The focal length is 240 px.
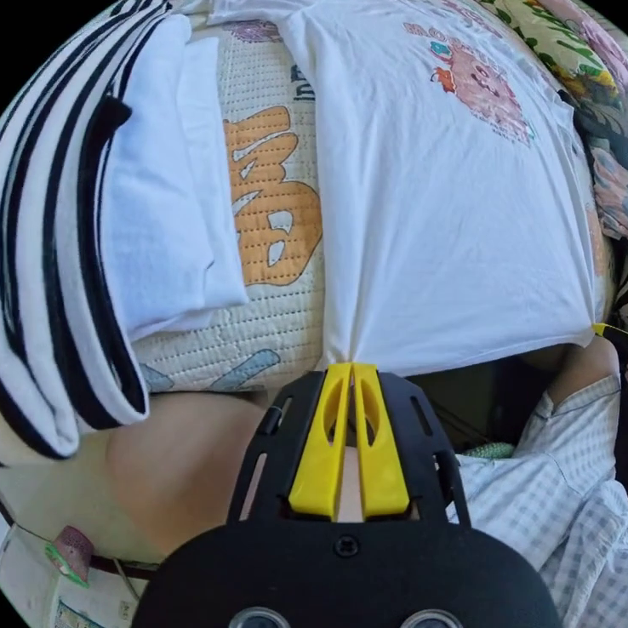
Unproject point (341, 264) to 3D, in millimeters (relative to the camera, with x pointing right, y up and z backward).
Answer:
(20, 38, -179)

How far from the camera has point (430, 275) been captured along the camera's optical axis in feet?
0.67

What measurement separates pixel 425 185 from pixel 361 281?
123 millimetres

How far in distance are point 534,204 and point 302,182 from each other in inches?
13.24

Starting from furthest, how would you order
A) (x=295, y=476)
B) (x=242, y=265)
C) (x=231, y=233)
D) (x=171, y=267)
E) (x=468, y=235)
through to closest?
1. (x=468, y=235)
2. (x=242, y=265)
3. (x=231, y=233)
4. (x=171, y=267)
5. (x=295, y=476)

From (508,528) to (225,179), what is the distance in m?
0.38

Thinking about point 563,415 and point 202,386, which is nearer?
point 202,386

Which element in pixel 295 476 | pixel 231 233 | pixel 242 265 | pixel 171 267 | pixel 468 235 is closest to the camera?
pixel 295 476

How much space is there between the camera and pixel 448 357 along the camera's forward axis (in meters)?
0.22

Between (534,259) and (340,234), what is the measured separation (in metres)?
0.29

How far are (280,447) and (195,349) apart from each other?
12.4 centimetres

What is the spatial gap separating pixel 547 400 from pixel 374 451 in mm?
511

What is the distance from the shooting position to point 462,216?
212 millimetres

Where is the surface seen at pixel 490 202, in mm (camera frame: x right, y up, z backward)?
(199, 144, -220)

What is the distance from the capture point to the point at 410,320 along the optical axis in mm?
204

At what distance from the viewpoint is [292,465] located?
0.07 m

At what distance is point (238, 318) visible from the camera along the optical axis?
17.2 cm

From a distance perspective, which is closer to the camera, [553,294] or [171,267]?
[171,267]

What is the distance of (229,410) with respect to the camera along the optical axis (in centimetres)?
17.8

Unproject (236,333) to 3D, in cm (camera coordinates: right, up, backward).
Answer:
(-5.8, -1.3, -17.4)

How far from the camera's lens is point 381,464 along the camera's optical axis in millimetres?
62

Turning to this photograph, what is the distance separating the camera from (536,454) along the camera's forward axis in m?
0.18

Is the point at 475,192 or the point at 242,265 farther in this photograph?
the point at 475,192
